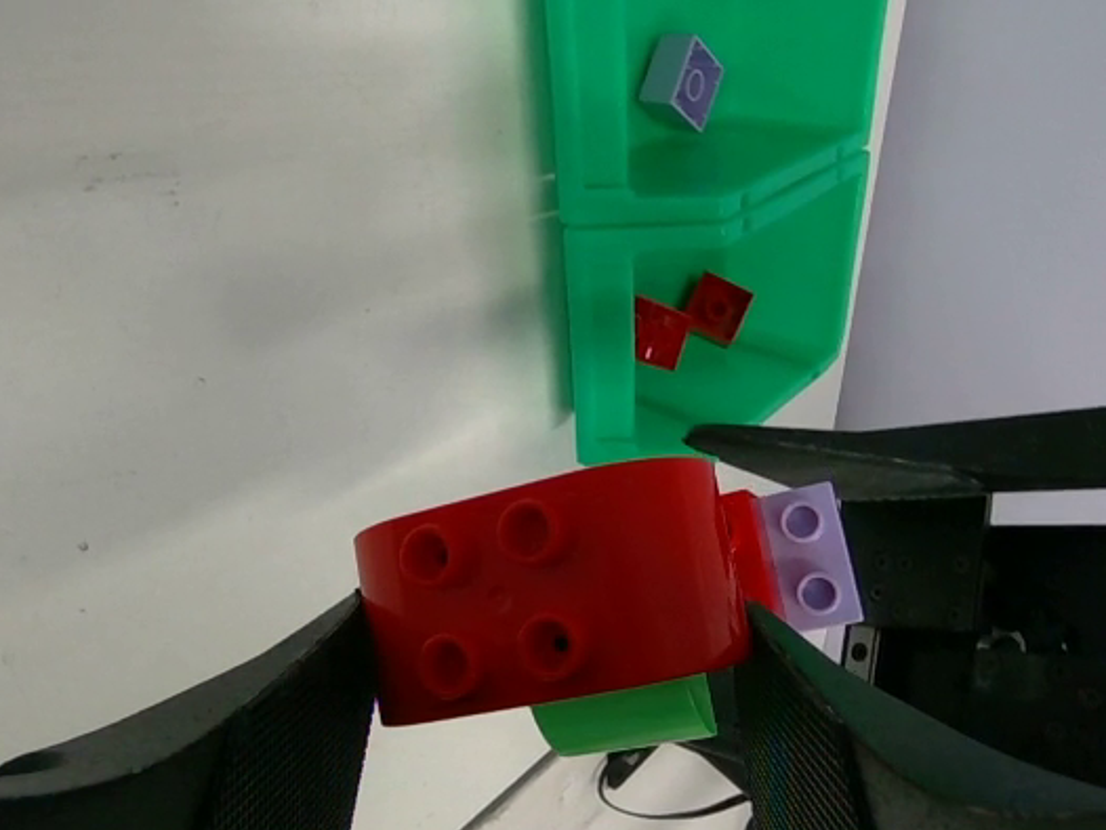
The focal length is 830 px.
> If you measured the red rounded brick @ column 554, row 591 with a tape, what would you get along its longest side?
around 56 mm
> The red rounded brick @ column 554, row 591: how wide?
around 31 mm
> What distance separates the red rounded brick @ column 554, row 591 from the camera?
around 118 mm
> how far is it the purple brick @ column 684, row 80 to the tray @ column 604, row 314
around 116 mm
